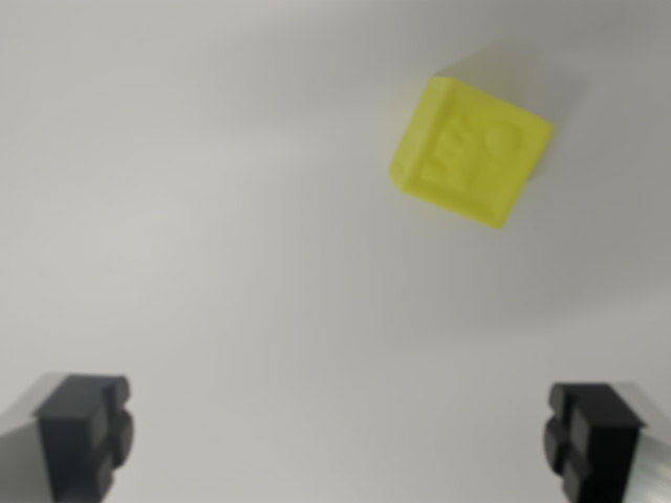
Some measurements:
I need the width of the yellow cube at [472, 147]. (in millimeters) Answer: 63 millimeters or so.
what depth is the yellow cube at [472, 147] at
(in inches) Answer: It's about 9.4 inches away.
